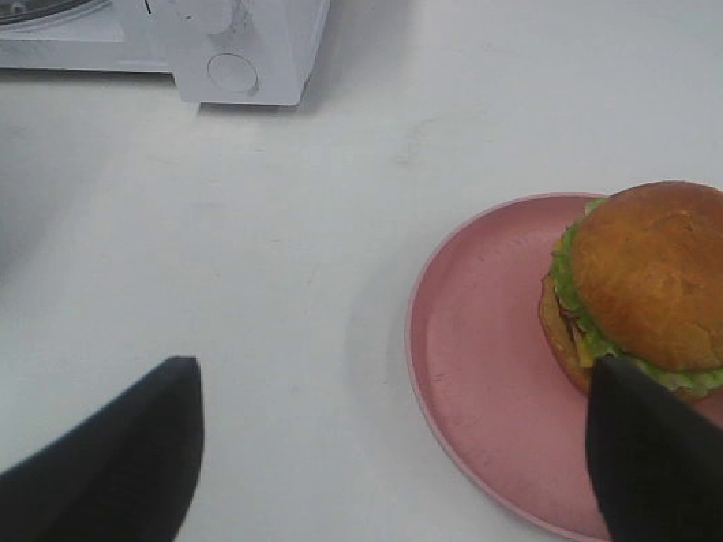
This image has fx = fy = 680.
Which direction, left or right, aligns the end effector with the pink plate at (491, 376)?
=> Should be right.
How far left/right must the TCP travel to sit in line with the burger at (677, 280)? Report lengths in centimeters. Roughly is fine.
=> 13 centimeters to the right.
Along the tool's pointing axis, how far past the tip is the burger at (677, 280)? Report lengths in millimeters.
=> The burger at (677, 280): 181 millimeters.
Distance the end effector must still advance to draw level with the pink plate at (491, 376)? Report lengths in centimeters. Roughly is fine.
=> Around 23 centimeters to go.
